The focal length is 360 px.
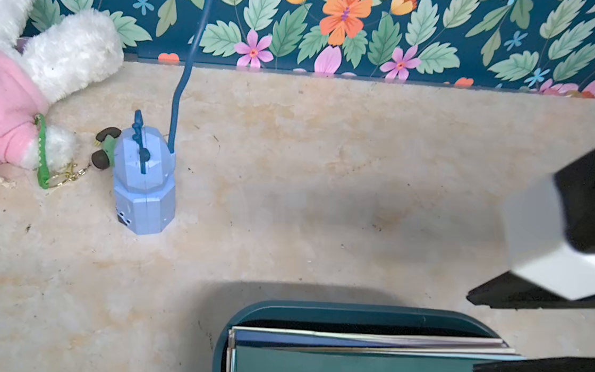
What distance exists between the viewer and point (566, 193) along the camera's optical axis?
5.16 inches

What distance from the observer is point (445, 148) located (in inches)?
22.76

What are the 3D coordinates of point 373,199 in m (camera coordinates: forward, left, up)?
(0.475, -0.089, -0.019)

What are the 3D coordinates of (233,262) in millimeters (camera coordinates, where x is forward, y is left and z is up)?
(360, 67, -74)

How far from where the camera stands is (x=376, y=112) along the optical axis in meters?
0.58

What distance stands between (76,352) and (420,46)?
2.067ft

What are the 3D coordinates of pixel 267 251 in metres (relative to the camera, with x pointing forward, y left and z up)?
(0.381, 0.034, -0.067)

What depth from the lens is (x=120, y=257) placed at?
325 millimetres

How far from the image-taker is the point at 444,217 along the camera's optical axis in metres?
0.49

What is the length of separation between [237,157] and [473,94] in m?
0.43

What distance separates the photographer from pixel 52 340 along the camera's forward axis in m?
0.26

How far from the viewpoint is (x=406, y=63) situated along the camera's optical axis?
66.1 cm

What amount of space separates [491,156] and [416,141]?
0.364 ft

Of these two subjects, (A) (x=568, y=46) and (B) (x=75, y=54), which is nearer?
(B) (x=75, y=54)

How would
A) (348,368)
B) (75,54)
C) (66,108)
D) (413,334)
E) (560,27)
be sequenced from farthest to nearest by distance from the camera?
(560,27), (66,108), (75,54), (413,334), (348,368)

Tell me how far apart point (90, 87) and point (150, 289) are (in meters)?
0.30

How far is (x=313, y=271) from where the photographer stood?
382 millimetres

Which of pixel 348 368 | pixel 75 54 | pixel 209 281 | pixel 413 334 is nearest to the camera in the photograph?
pixel 348 368

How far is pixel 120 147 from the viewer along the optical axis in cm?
29.1

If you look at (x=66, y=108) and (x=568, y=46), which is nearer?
(x=66, y=108)

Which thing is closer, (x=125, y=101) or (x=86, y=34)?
(x=86, y=34)

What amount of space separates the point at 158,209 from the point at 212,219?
0.234ft

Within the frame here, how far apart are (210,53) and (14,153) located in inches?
12.63
